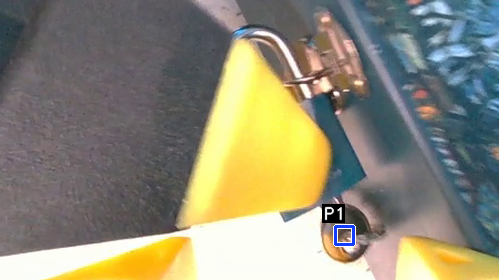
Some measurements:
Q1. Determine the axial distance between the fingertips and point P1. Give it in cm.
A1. about 1.2 centimetres

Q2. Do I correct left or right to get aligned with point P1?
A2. right

